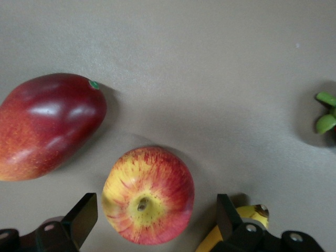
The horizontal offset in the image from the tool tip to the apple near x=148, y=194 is 0.5 cm left.
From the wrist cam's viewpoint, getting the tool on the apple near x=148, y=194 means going up.
